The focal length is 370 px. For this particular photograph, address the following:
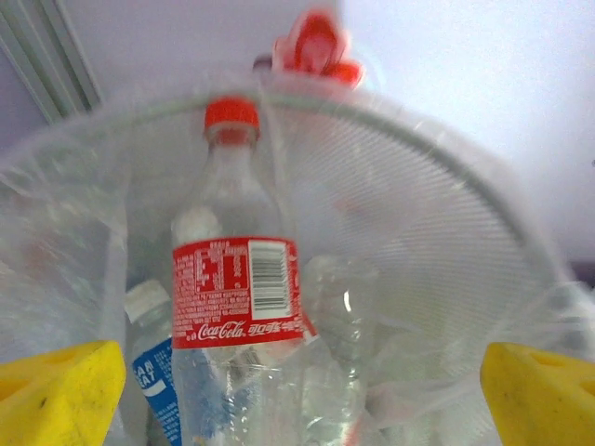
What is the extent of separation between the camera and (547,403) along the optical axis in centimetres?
6.8

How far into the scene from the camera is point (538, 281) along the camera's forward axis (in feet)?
0.515

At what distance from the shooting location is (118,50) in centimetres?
28.9

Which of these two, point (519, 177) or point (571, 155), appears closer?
point (571, 155)

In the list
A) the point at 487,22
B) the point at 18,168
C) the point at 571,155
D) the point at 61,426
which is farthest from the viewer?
the point at 571,155

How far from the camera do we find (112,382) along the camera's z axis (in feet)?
0.287

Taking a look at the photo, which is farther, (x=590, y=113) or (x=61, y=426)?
(x=590, y=113)

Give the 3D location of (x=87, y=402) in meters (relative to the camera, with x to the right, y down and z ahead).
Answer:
(-0.045, 0.039, 0.078)

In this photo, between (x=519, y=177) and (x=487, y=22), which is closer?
(x=487, y=22)

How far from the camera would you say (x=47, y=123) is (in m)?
0.315

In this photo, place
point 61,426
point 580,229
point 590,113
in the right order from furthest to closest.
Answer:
point 580,229
point 590,113
point 61,426

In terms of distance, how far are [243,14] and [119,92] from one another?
14.1 cm

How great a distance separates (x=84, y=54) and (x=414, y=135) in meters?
0.273

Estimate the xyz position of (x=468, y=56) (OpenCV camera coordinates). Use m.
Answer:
(0.120, -0.117, 0.254)

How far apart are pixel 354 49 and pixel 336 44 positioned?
0.046 feet

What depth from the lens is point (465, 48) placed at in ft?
0.821

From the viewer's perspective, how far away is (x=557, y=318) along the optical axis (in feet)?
0.488

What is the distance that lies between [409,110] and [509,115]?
0.254ft

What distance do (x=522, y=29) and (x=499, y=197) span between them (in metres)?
0.139

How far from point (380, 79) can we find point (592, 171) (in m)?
0.207

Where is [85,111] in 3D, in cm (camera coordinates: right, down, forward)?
(-18.8, -9.9, 32.2)

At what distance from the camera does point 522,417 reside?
0.247 feet

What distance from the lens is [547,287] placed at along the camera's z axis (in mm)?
153
